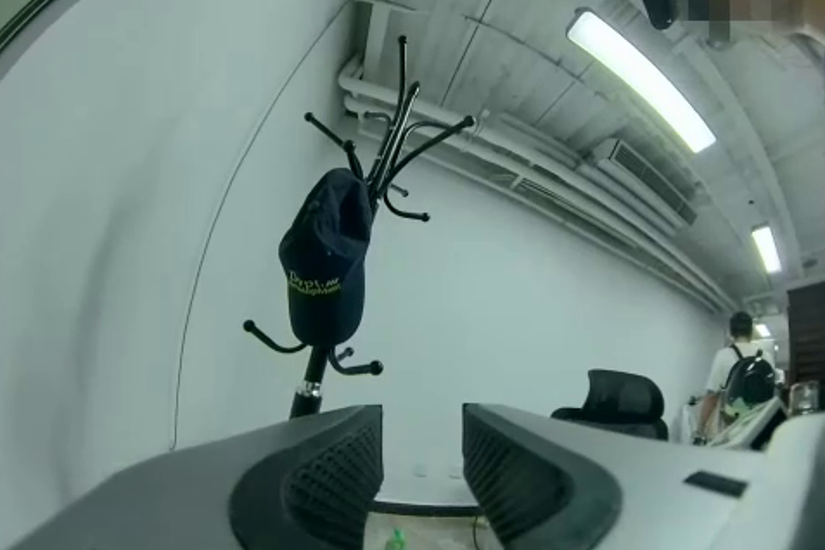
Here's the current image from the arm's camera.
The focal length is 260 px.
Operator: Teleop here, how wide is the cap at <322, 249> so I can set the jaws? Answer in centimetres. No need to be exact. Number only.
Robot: 13
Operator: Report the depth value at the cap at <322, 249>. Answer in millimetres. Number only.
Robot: 347
